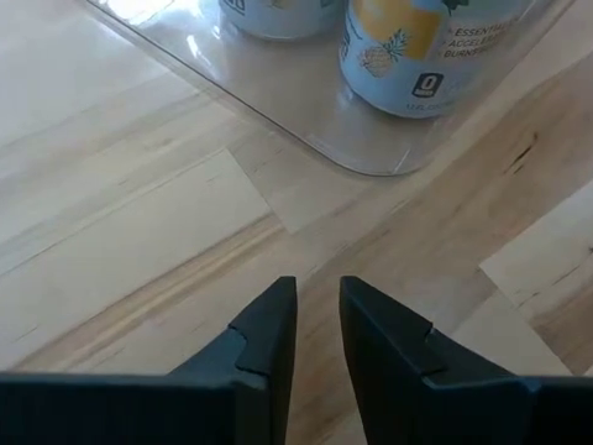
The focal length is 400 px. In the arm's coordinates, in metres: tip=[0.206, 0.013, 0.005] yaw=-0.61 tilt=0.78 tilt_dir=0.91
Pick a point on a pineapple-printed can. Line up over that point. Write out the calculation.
Pineapple-printed can: pixel (414, 56)
Spot straight below the gripper: (316, 311)
Offset right in the image: about 0.027 m
Offset up in the image: about 0.069 m
Image right, in the arm's axes = (cos(yaw), sin(yaw)) = (cos(-0.61), sin(-0.61)) = (0.820, -0.573)
Image up, in the arm's axes = (-sin(yaw), cos(yaw)) = (0.573, 0.820)
Move = offset right * image right + offset up * image up = 0.027 * (0.820, -0.573) + 0.069 * (0.573, 0.820) = (0.062, 0.041) m
New position = tip + move = (0.206, 0.013) + (0.062, 0.041) = (0.268, 0.054) m
Distance to move = sqrt(0.062^2 + 0.041^2) = 0.074 m
Lined up before the move (within 0.02 m)? 0.074 >= 0.02, so no
